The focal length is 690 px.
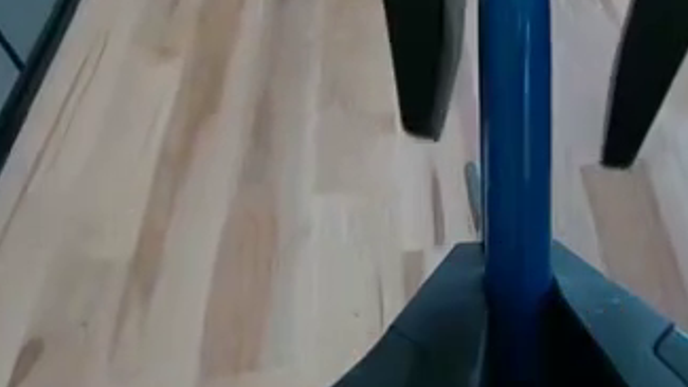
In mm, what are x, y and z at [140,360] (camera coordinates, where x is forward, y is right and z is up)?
(317, -86, -72)

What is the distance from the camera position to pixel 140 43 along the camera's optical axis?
0.471 metres

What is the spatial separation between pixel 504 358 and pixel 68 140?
0.387m

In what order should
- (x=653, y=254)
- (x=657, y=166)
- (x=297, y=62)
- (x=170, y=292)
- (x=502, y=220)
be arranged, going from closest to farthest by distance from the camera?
(x=502, y=220) < (x=653, y=254) < (x=657, y=166) < (x=170, y=292) < (x=297, y=62)

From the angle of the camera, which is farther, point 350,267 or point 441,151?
point 441,151

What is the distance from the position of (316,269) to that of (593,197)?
0.429 feet

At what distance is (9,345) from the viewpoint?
0.342 m

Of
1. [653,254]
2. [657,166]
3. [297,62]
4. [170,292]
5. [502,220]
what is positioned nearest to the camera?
[502,220]

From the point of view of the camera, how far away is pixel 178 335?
0.320 meters

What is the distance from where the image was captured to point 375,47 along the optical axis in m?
0.407

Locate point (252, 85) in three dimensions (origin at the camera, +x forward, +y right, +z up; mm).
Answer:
(414, -52, 64)

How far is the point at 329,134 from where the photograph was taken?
37.2cm

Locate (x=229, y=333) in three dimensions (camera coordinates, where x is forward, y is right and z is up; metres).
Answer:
(0.313, -0.048, -0.060)

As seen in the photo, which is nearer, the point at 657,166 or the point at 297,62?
the point at 657,166

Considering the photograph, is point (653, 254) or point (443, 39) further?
point (653, 254)

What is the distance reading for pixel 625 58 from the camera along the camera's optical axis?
86mm

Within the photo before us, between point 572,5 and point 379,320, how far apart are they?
22.2 cm

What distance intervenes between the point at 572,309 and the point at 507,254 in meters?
0.011

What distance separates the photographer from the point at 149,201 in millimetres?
376

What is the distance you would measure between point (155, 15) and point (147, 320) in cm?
24.2

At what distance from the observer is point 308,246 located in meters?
0.330

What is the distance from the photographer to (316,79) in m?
0.403

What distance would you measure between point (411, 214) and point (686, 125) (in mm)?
140
